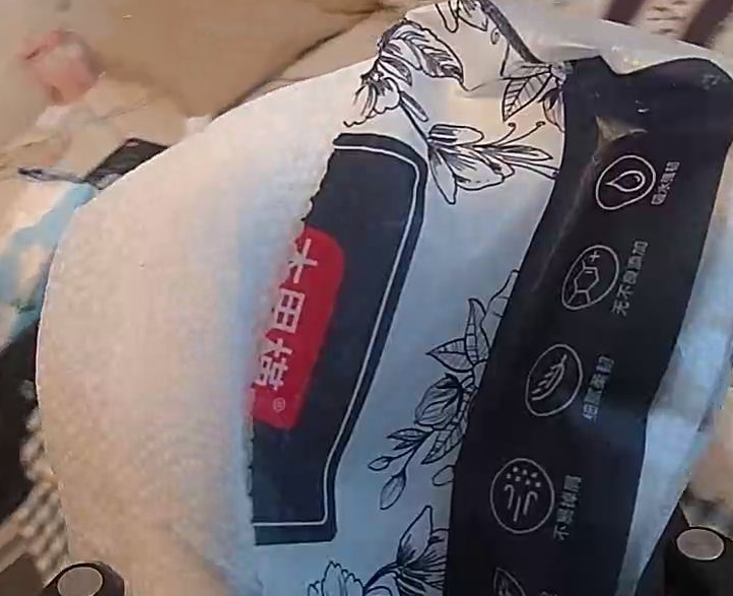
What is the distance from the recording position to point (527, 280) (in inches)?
3.33

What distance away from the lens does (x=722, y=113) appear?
0.236 ft

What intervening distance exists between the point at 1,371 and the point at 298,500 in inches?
3.99

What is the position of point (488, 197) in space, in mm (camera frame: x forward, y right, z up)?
(85, 17, 14)

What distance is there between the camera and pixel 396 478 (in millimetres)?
84

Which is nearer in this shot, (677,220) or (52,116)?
(677,220)

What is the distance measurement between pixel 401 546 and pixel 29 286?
0.435 feet

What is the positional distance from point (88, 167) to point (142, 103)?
0.14 meters

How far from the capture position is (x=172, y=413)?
2.99 inches

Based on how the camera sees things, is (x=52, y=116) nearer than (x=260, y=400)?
No

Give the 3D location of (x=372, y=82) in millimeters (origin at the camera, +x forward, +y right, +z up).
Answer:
(88, 0, 31)

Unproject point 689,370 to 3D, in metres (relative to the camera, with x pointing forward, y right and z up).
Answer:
(0.071, 0.040, -0.010)

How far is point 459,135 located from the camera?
3.40 inches

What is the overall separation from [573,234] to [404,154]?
0.03 m

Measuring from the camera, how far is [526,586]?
77 mm

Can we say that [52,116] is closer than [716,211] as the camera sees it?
No

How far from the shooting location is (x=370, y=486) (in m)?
0.08

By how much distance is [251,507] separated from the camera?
0.252 feet

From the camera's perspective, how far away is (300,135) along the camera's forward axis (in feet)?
0.28

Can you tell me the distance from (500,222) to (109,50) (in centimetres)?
114.8
